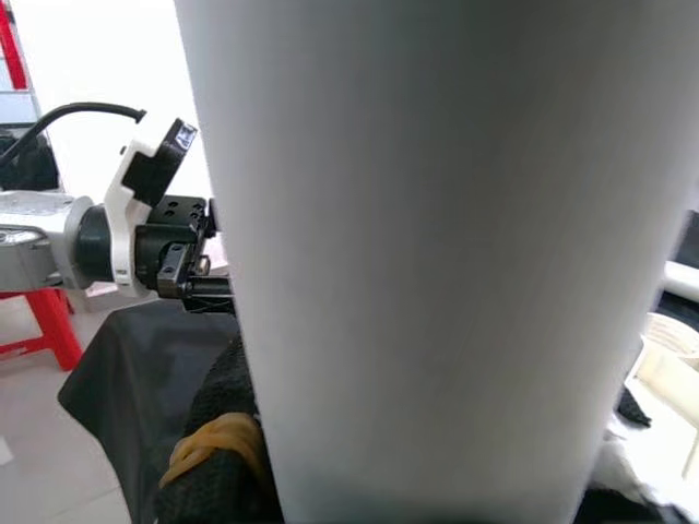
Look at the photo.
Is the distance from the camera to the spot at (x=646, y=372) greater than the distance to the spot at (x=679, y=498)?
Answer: Yes.
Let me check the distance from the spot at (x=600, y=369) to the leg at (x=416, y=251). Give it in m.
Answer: 0.029 meters.
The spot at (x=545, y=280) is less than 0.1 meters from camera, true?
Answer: Yes.
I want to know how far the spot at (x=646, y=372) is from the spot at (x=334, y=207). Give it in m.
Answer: 0.352 meters.
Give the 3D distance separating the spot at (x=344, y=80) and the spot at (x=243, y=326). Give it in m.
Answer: 0.037 meters.
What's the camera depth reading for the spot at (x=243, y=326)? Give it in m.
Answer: 0.063 meters.
